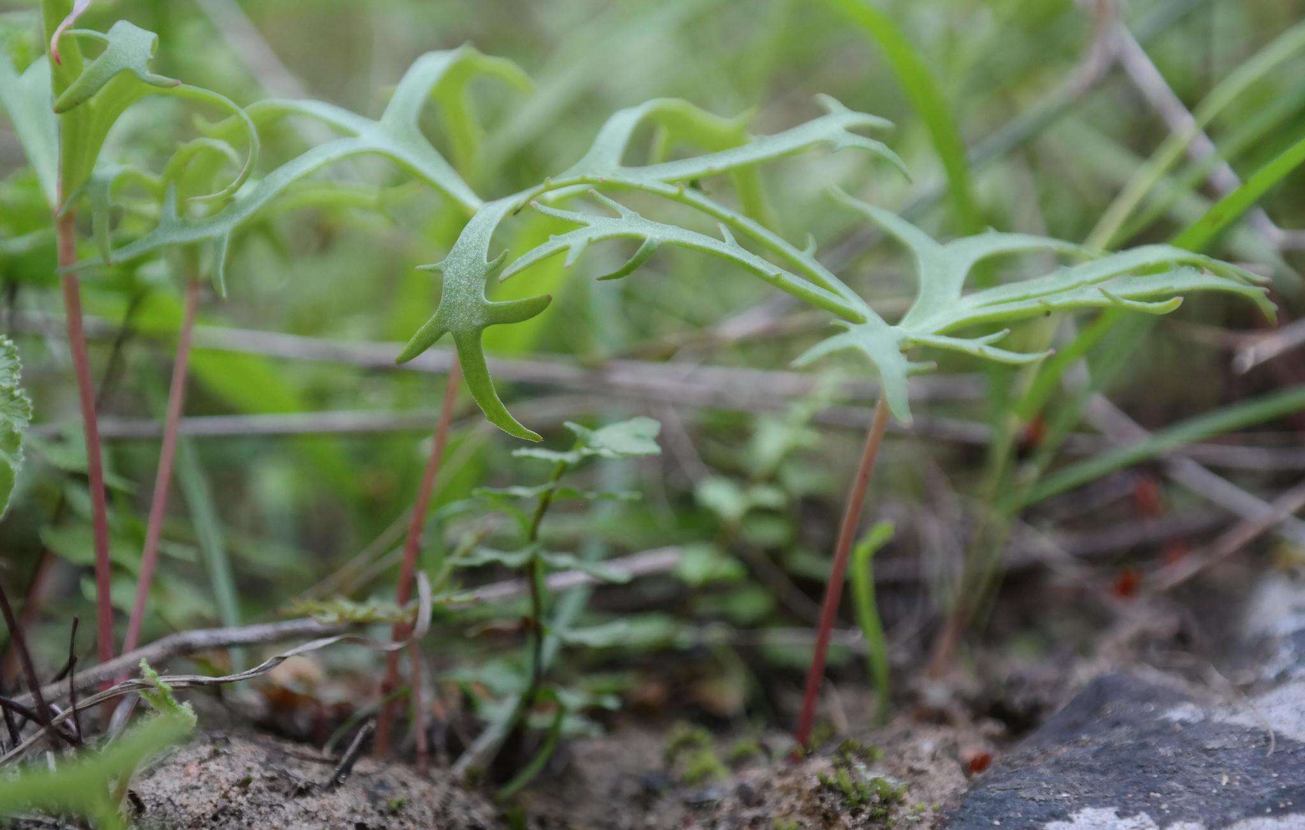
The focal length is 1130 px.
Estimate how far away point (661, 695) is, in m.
0.159
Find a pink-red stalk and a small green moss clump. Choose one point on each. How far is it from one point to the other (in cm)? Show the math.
Pink-red stalk: pixel (411, 571), depth ≈ 11.6 cm
Small green moss clump: pixel (863, 791), depth ≈ 10.2 cm
Gap across the image ≈ 4.7 cm
Depth gap = 11.6 - 10.2 = 1.4 cm
Straight-line distance = sqrt(gap across the image^2 + depth gap^2) = sqrt(4.7^2 + 1.4^2) = 4.9 cm
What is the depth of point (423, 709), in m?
0.123
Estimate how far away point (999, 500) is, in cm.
15.2
